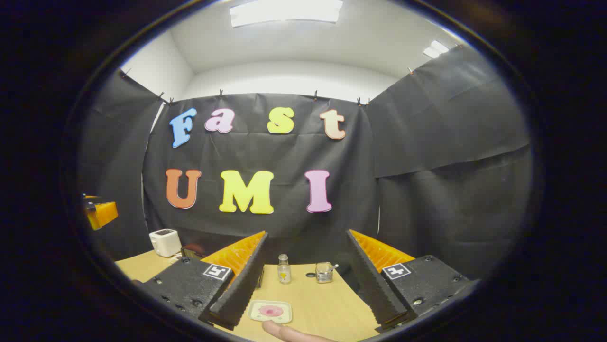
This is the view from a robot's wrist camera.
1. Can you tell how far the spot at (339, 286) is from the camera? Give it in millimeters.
492
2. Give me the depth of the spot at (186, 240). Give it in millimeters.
689
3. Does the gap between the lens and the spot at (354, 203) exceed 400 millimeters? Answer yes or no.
yes
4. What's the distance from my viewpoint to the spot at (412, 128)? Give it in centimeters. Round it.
71
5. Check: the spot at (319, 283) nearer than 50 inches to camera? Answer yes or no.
yes
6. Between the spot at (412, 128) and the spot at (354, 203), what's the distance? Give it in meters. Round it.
0.67
